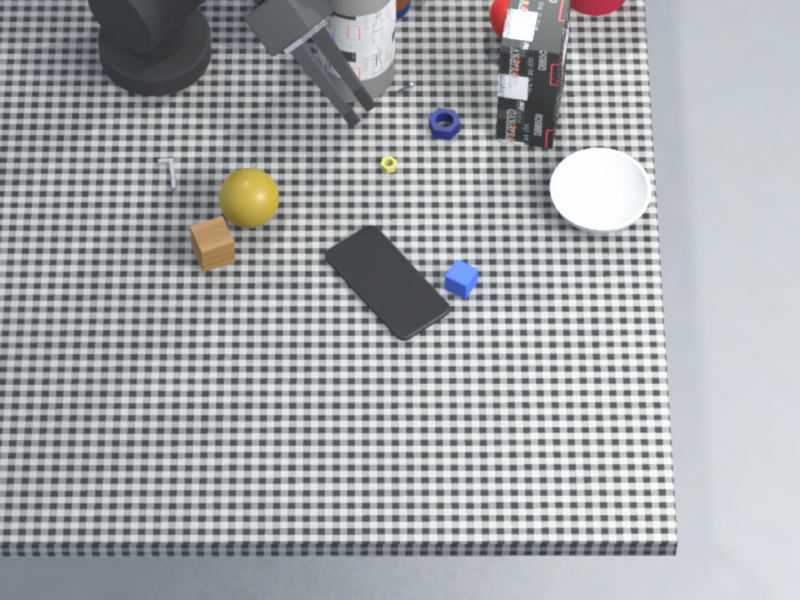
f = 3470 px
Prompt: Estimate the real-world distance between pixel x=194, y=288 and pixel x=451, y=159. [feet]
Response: About 1.1 feet.

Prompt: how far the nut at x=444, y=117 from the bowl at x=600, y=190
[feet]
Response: About 0.7 feet.

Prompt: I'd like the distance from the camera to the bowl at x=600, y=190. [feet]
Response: About 12.8 feet.

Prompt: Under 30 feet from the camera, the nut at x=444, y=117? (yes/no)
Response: Yes.

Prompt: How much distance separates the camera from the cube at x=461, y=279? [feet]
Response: About 12.5 feet.

